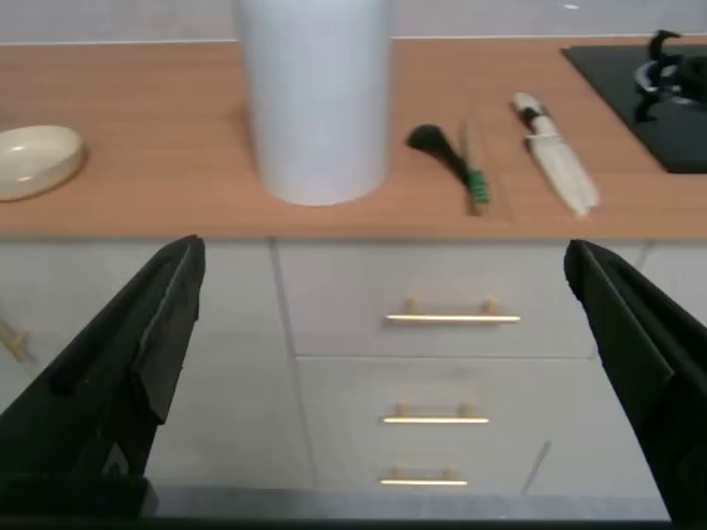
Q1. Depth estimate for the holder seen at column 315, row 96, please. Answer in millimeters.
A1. About 401 mm.

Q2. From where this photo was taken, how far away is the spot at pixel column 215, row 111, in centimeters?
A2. About 64.5 cm.

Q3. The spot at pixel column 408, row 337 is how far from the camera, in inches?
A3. About 23.5 in.

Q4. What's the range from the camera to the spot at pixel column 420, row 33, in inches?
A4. About 33.2 in.

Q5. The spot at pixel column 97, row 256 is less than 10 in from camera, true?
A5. Nope.

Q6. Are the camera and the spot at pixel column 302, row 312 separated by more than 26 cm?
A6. Yep.

